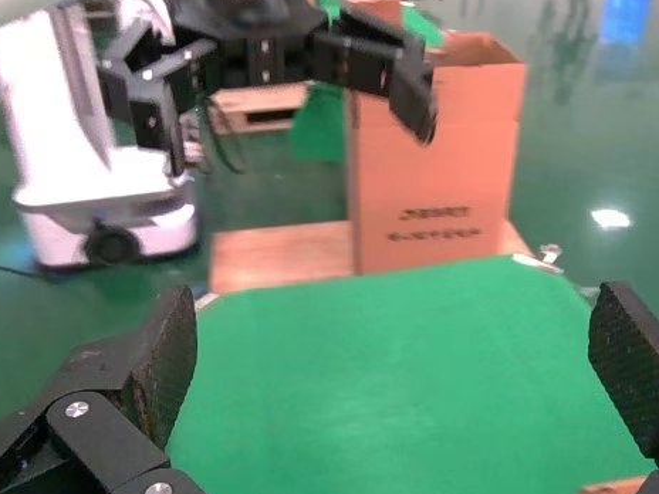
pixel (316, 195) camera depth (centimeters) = 264
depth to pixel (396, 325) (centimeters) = 87
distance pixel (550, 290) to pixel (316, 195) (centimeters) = 178
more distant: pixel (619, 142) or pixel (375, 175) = pixel (619, 142)
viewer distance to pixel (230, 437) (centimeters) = 72
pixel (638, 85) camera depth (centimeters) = 339
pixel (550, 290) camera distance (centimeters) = 92
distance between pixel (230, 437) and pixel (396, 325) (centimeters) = 28
